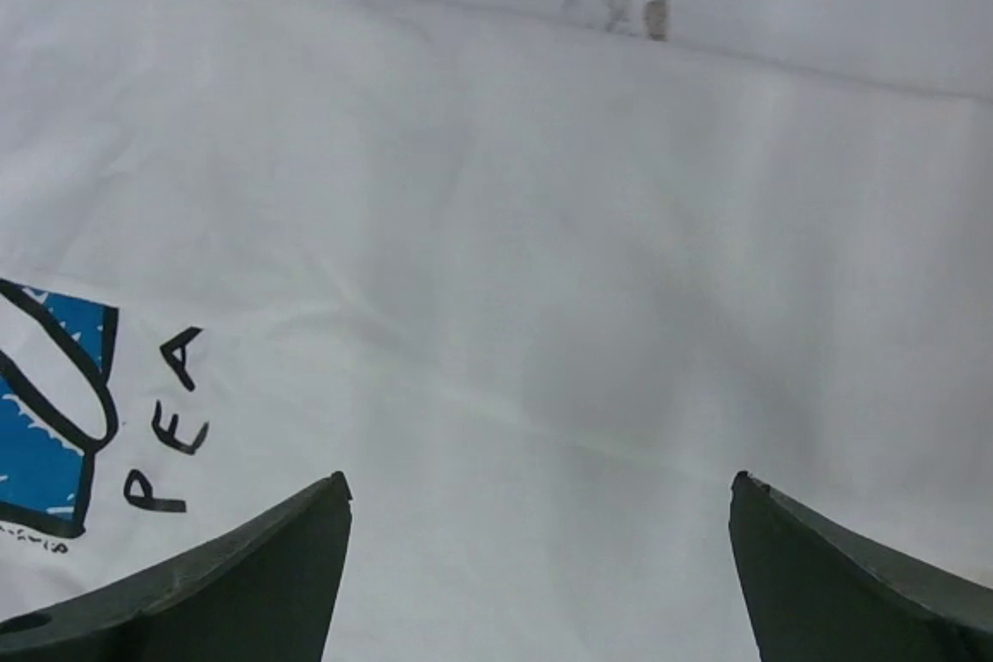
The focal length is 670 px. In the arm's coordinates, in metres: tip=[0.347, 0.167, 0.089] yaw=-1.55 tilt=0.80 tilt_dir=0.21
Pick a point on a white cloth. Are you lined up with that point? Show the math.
White cloth: at (540, 279)
Spot straight below the gripper: (583, 445)
Offset right in the picture ≈ -0.013 m
Offset up in the picture ≈ 0.054 m
Picture right, in the arm's axes = (cos(yaw), sin(yaw)) = (cos(-1.55), sin(-1.55)) = (0.021, -1.000)
Picture up, in the arm's axes = (-sin(yaw), cos(yaw)) = (1.000, 0.021)
Move = offset right × picture right + offset up × picture up = -0.013 × (0.021, -1.000) + 0.054 × (1.000, 0.021) = (0.054, 0.014) m
Goal = tip + move = (0.347, 0.167) + (0.054, 0.014) = (0.401, 0.181) m
Length of the move = √(0.054² + 0.014²) = 0.056 m
Lined up (within 0.02 m)? 0.056 ≥ 0.02, so no
